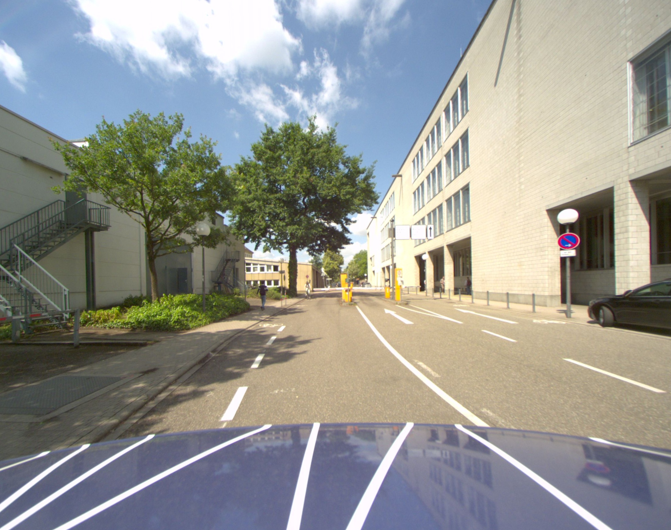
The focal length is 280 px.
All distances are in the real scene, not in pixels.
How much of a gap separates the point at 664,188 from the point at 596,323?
254 inches

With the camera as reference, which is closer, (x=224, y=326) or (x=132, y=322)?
(x=132, y=322)

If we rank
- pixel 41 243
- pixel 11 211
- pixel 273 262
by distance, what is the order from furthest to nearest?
pixel 273 262, pixel 41 243, pixel 11 211

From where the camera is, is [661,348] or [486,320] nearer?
[661,348]

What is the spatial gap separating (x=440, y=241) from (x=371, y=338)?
23.0 metres

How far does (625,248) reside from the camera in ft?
35.0

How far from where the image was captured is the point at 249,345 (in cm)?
733

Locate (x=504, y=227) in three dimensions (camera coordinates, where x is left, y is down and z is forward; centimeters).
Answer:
(-1024, -224, 1784)

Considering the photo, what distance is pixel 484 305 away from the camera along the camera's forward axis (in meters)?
17.6

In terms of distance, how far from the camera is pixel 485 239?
20009 mm

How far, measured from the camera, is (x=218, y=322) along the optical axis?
1090cm

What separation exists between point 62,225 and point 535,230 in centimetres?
2239

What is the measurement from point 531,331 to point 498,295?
33.4ft

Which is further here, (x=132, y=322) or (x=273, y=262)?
(x=273, y=262)

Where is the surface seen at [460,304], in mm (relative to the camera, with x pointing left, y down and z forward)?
(-8047, 2637, 18458)

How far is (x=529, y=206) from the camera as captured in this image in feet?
51.6

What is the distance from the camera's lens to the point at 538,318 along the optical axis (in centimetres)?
1175

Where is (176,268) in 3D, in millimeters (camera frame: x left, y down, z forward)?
(12026, 292, 19994)

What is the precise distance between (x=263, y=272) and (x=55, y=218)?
3699 cm

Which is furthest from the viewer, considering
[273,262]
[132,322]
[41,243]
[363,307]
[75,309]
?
[273,262]

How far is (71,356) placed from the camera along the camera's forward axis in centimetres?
577

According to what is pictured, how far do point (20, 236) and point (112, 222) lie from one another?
15.6 ft

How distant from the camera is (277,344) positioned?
7379 mm
